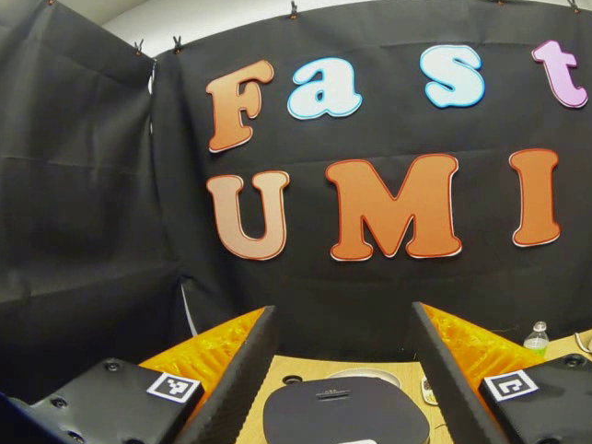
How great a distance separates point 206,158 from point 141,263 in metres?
0.51

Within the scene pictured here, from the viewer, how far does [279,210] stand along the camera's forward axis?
0.91m

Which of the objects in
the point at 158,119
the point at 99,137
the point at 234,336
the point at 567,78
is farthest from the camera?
the point at 158,119

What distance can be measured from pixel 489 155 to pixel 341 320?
0.71 meters

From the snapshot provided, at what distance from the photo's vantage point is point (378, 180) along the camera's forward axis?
2.545 feet

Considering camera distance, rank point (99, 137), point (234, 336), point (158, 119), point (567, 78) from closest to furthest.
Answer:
point (234, 336) < point (567, 78) < point (99, 137) < point (158, 119)

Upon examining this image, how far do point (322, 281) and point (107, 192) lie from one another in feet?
2.59

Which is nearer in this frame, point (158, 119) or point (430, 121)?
point (430, 121)

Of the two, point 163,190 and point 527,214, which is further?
point 163,190

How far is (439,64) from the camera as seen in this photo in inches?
26.98

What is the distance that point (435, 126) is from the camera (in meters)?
0.71

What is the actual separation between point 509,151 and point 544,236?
0.29 metres

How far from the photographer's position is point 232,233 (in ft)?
3.32

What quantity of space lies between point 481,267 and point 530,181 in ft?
1.00

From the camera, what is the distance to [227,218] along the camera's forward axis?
3.317 ft

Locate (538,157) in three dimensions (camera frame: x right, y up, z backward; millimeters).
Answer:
(657, 179, -584)

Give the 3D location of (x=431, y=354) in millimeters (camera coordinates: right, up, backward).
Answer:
(52, -64, -101)

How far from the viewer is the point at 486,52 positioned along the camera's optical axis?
62.3cm

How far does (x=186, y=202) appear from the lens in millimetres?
1104

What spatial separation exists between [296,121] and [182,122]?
520 millimetres

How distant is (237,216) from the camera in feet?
3.25

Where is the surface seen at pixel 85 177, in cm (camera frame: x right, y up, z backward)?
(-69.0, 12.9, -76.8)

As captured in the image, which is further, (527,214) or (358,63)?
(358,63)
